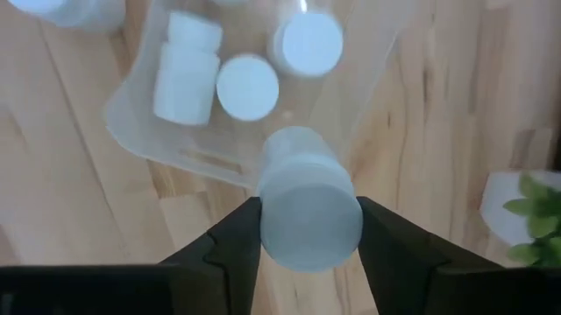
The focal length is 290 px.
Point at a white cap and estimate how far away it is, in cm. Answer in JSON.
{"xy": [248, 80], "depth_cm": 16.3}
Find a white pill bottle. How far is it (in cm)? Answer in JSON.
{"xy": [90, 16], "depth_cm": 16.9}
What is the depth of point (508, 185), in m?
0.265
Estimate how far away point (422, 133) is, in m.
0.269
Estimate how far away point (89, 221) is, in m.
0.256
